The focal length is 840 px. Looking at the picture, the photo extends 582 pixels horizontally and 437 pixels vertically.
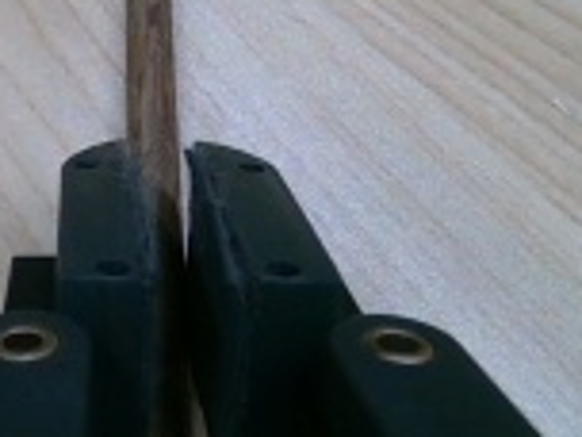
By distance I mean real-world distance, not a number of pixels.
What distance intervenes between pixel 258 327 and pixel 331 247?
0.140ft

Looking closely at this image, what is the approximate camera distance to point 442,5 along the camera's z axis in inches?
5.55

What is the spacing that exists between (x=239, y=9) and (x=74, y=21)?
0.026 metres

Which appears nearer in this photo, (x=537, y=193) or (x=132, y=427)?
(x=132, y=427)

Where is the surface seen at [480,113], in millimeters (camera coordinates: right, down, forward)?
(27, -16, 132)

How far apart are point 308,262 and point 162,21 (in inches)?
2.58

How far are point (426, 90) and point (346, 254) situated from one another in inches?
1.23

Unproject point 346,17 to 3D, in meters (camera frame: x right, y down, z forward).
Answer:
(0.008, -0.032, 0.137)

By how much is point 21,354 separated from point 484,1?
10.3 centimetres

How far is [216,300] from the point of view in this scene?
84 mm

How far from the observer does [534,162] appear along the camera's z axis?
13.0 cm

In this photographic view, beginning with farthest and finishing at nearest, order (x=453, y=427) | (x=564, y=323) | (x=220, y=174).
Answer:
(x=564, y=323)
(x=220, y=174)
(x=453, y=427)

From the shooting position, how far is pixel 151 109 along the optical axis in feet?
0.398

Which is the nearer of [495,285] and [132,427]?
[132,427]

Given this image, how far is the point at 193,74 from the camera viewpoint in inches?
4.99

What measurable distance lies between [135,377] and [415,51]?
0.258ft

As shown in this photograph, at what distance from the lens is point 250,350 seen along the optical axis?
3.03 inches

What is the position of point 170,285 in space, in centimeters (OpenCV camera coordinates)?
(-1.4, 0.8, 9.5)

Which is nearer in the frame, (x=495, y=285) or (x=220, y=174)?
(x=220, y=174)

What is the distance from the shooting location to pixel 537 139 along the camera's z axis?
0.433 feet

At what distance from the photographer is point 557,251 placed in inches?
4.88

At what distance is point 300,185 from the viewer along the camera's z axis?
0.121 m

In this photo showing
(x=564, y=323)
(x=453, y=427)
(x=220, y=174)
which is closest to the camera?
(x=453, y=427)
